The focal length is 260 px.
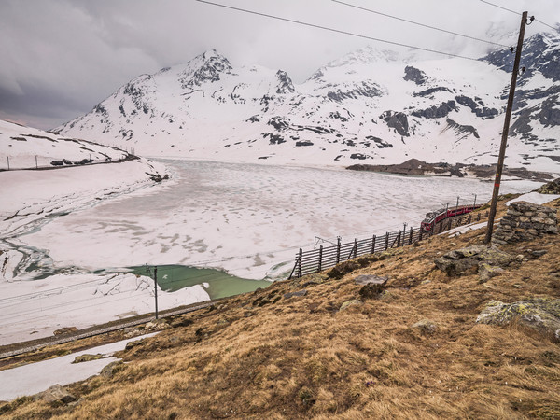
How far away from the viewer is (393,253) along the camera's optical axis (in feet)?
63.9

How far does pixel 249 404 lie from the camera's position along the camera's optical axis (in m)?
5.83

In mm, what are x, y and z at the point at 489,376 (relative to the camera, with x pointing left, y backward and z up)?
(-4241, -5176, -3372)

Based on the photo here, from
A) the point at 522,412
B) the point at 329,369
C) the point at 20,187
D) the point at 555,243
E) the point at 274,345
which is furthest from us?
the point at 20,187

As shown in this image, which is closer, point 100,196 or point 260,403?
point 260,403

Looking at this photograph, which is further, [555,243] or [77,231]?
[77,231]

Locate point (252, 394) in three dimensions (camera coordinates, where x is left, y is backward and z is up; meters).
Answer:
(0.66, -6.10, -4.40)

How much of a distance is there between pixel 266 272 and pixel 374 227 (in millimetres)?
18418

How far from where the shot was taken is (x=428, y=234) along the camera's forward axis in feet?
90.1

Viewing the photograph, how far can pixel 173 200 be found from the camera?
46.1m

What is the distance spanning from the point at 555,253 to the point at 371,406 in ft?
38.5

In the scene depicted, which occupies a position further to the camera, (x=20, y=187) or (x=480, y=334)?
(x=20, y=187)

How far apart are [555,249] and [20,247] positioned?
37.6 m

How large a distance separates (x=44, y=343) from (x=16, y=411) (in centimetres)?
777

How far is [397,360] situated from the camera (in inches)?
254

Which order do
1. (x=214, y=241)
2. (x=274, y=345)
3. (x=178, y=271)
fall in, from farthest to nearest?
(x=214, y=241), (x=178, y=271), (x=274, y=345)

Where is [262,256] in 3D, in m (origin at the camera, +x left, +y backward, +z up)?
(1.66, -24.61, -4.45)

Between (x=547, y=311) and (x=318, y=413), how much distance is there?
642 centimetres

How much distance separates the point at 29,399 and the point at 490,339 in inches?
487

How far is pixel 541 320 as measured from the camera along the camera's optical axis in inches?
247

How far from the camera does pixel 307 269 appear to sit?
19.9 metres

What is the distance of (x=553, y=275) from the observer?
29.5ft

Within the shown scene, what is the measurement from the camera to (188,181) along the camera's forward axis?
72.8 metres
